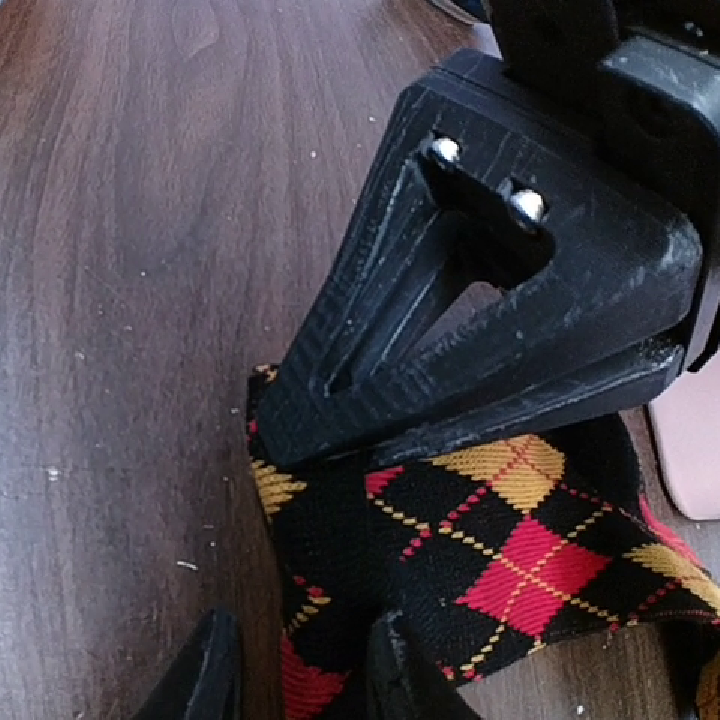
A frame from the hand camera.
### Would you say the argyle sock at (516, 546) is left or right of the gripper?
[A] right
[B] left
[A]

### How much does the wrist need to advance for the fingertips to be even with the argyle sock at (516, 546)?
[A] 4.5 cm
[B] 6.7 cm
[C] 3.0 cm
[C]

